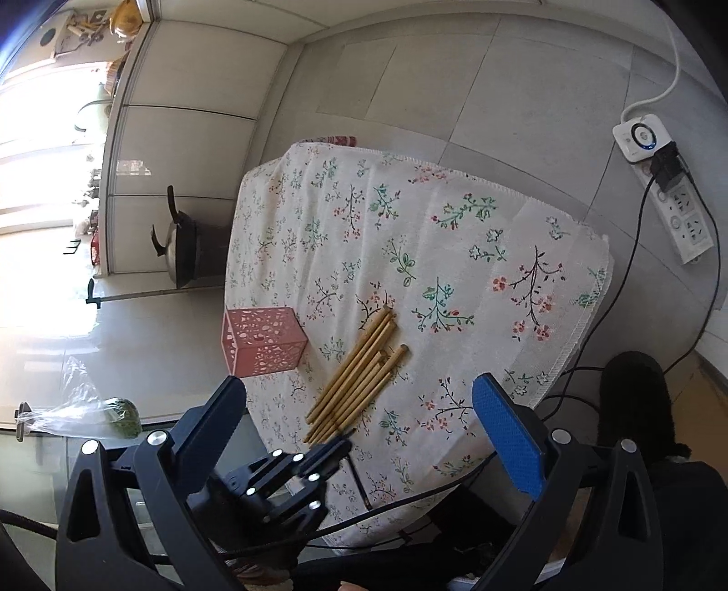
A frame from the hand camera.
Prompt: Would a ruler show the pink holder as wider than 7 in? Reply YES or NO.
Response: NO

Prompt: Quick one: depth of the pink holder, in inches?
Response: approx. 13 in

